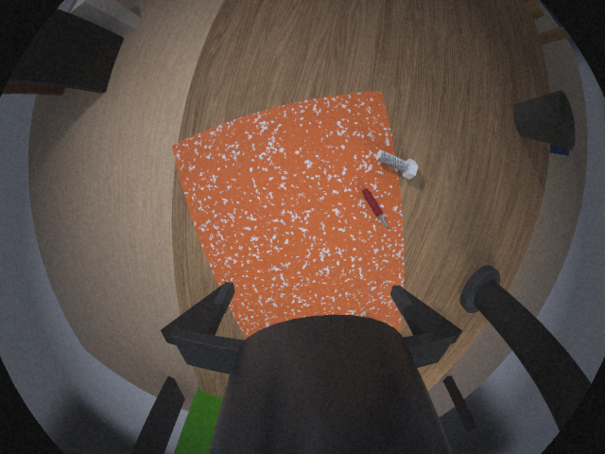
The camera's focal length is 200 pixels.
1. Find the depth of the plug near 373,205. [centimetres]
It's roughly 20.8 cm from the lens.
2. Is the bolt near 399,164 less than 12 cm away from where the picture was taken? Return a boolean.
false
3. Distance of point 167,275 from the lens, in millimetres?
I'd estimate 1294 mm.
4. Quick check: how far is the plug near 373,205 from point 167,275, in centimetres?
About 159.5 cm, straight-line.
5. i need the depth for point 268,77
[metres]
Looks like 0.174 m.
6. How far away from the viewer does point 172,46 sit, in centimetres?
Somewhere near 77.7 cm.
